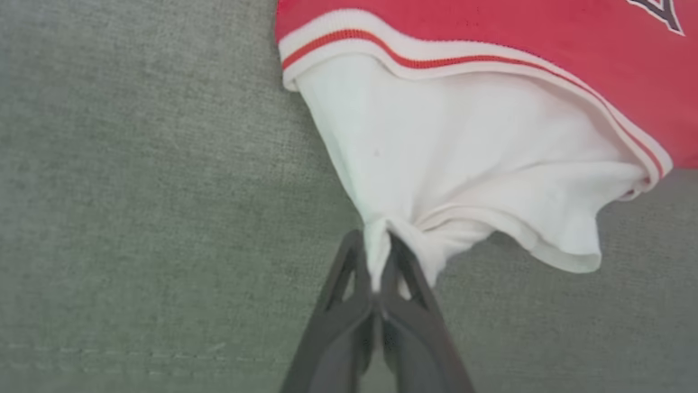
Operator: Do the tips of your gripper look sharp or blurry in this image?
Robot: The gripper tips look blurry.
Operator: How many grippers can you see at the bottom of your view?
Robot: There is one gripper at the bottom of the view.
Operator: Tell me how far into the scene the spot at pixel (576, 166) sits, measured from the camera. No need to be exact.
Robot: Roughly 6 inches from the viewpoint.
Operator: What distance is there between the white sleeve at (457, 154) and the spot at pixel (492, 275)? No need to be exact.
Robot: 3 inches or so.
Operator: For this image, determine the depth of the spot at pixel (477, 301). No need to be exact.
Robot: It's about 7 inches away.
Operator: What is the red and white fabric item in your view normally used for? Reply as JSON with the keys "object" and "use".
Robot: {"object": "garment", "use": "being worn as clothing"}
